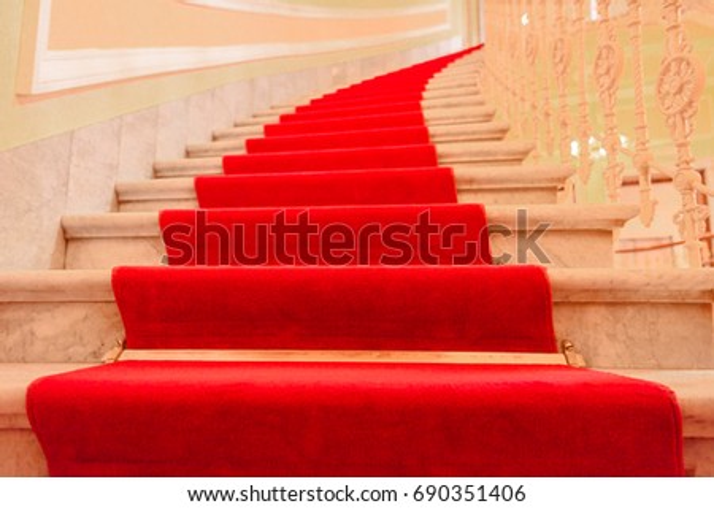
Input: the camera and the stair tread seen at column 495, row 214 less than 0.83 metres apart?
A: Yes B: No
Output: B
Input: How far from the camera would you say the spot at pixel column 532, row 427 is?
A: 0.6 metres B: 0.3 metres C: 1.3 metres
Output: C
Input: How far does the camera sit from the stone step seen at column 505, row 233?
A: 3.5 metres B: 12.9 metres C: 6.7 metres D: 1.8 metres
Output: D
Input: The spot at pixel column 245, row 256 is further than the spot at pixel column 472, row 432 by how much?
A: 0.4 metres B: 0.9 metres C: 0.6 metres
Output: C
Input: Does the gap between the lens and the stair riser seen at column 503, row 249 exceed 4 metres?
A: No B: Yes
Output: A
